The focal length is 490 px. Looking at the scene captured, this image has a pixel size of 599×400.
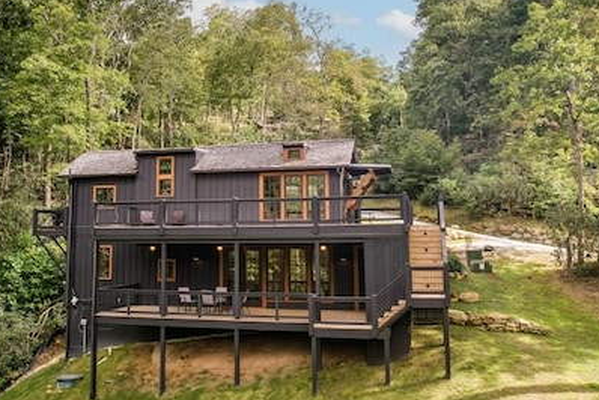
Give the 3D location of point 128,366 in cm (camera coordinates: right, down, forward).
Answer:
(-531, 510, 1499)

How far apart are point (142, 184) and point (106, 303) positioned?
173 inches

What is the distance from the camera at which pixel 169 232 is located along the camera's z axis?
551 inches

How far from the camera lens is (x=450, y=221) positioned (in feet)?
109

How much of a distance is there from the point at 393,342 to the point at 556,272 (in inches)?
389

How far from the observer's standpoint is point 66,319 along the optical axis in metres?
17.5

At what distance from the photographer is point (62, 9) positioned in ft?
71.1

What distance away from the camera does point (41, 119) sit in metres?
21.5

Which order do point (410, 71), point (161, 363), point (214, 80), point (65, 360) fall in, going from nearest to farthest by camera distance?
1. point (161, 363)
2. point (65, 360)
3. point (214, 80)
4. point (410, 71)

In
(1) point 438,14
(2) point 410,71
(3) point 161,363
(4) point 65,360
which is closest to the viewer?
(3) point 161,363

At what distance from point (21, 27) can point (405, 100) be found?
35563 mm

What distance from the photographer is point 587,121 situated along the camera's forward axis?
86.2ft

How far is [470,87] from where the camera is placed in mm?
42711

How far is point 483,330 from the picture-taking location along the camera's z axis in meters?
14.9

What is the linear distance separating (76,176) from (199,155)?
4.86 metres

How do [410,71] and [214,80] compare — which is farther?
[410,71]

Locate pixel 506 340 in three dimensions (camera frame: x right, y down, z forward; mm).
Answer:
(5500, 3734, 14224)

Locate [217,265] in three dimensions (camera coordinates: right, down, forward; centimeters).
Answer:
(-288, 222, 1679)

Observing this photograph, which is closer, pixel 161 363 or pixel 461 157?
pixel 161 363

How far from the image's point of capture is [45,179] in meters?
22.8

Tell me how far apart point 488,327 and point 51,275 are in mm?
16370

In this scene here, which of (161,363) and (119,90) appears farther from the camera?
(119,90)

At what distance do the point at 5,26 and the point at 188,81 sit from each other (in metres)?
11.6
